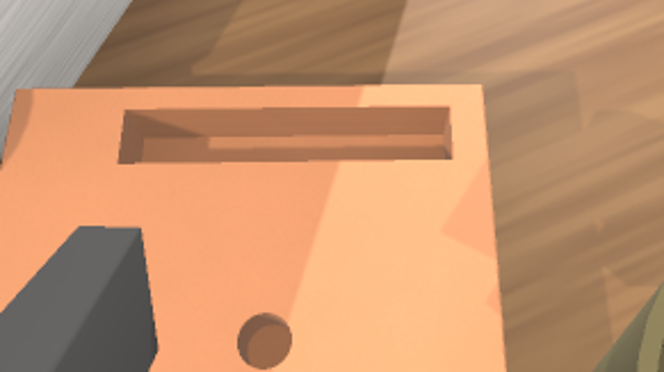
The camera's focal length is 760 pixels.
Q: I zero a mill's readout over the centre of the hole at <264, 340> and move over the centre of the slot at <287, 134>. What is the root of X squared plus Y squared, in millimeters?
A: 48
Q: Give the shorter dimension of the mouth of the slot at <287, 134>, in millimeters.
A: 14
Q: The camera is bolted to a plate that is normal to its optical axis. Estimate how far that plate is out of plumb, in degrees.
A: 70
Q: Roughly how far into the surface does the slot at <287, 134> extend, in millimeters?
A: 18
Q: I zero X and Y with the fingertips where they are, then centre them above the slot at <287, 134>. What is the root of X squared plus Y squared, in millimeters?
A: 61
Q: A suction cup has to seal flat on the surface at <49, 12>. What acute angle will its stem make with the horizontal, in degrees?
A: 0
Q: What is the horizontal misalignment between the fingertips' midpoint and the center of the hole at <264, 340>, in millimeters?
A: 36
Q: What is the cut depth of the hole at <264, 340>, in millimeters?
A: 15
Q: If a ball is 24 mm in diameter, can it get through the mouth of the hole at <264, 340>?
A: no
